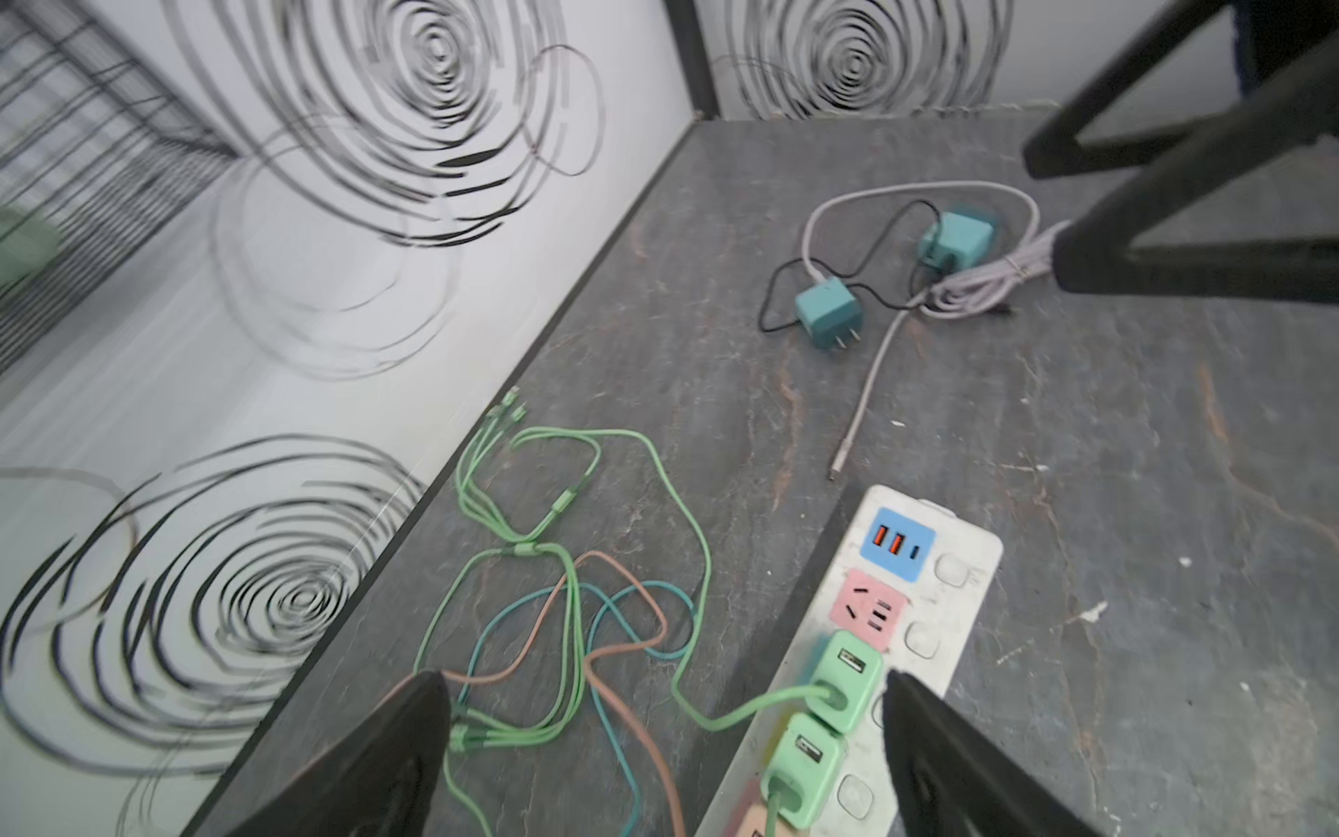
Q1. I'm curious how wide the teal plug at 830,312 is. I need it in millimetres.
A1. 46 mm.

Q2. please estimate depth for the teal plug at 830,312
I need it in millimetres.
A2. 391 mm.

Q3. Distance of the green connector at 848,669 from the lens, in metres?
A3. 0.253 m.

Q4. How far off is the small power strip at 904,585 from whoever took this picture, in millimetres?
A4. 278 mm.

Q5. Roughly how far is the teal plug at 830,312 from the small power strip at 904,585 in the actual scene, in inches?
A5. 8.3 in.

